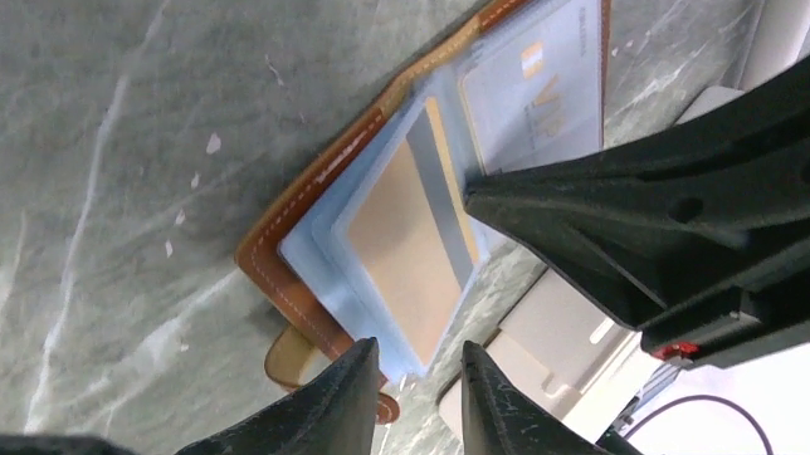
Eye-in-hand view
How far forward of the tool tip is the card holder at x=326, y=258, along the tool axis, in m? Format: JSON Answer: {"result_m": 0.023}
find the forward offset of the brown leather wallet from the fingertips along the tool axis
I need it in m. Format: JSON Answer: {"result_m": 0.018}
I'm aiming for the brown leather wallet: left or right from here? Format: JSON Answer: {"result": "left"}
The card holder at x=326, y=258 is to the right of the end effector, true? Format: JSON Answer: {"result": false}
